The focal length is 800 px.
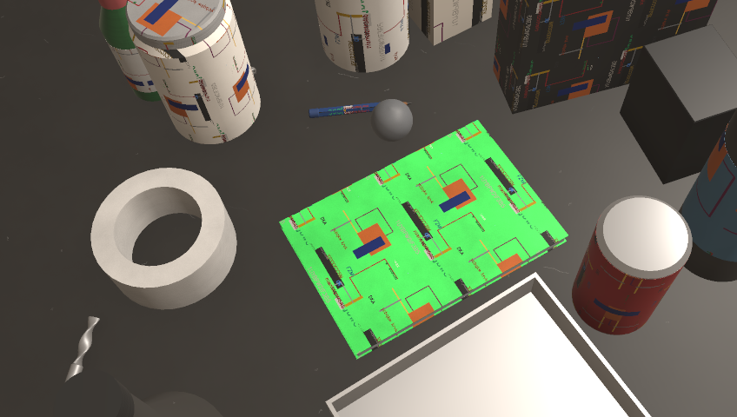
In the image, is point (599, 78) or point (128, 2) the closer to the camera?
point (128, 2)

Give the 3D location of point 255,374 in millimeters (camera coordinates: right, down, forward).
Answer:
(-93, 137, 657)

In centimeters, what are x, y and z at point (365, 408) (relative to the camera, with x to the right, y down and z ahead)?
(-0.2, 15.9, 63.5)

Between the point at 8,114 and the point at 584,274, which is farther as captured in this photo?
the point at 8,114

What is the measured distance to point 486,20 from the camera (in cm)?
82.2

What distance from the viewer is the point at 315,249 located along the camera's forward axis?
69.6 centimetres

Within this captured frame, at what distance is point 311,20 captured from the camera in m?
0.84

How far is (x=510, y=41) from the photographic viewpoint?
70.7 cm

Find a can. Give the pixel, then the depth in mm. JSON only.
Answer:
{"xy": [630, 263], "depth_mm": 551}

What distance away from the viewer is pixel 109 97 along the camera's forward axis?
0.81 metres

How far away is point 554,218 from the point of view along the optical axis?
694 mm

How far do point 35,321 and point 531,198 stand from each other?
0.45 meters

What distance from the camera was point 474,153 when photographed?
732mm

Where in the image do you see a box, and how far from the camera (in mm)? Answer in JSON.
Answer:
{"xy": [681, 101], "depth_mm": 641}

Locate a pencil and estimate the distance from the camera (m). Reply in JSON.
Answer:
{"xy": [343, 109], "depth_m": 0.770}

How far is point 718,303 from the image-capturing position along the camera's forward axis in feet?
2.16

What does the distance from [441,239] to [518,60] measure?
0.17 metres

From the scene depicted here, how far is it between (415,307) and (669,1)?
0.34 m

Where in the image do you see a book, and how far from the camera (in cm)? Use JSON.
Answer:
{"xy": [421, 236], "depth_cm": 69.5}

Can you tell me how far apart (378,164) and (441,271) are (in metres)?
0.13

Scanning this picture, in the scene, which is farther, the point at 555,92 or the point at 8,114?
the point at 8,114
